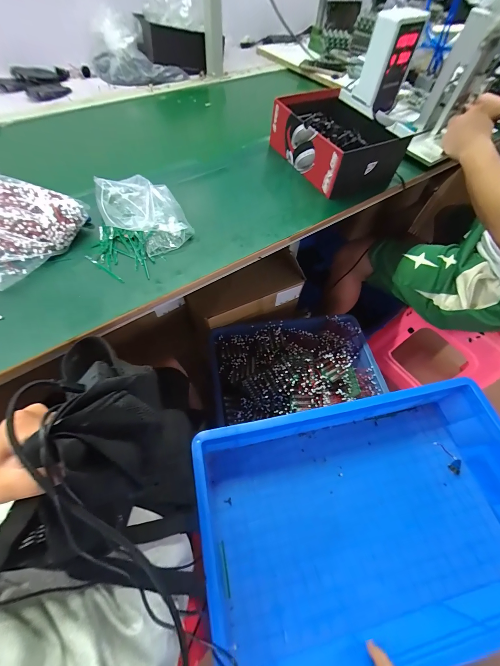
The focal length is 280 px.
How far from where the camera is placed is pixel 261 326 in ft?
2.766

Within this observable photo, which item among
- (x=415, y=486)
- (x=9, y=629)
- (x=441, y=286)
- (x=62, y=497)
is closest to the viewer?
(x=62, y=497)

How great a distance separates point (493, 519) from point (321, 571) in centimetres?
40.5

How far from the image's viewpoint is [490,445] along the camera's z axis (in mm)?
623

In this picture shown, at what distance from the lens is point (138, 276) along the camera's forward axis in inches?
17.06

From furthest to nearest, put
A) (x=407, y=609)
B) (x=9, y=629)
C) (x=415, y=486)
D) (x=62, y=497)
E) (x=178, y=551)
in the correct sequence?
(x=415, y=486) > (x=407, y=609) > (x=178, y=551) > (x=9, y=629) > (x=62, y=497)

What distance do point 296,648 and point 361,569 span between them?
0.582 feet

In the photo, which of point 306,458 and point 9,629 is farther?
point 306,458

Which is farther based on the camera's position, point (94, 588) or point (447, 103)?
point (447, 103)

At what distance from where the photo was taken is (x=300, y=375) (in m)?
0.704

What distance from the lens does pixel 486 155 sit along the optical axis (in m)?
0.576

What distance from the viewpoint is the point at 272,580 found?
1.733 ft

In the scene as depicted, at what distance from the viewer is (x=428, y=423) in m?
0.719

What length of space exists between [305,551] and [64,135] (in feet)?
4.210

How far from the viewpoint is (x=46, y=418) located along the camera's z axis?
222mm

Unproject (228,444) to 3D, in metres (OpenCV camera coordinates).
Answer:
(-0.048, 0.246, 0.609)

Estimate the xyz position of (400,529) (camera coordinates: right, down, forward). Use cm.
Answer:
(32.5, 42.3, 59.4)

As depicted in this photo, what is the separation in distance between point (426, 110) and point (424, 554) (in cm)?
104.3

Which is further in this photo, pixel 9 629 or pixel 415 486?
pixel 415 486

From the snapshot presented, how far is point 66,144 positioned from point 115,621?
1170 millimetres

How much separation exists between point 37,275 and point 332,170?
54.8 cm

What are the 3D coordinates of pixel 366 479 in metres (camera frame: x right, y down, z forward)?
(0.269, 0.339, 0.638)

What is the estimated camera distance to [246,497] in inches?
23.75
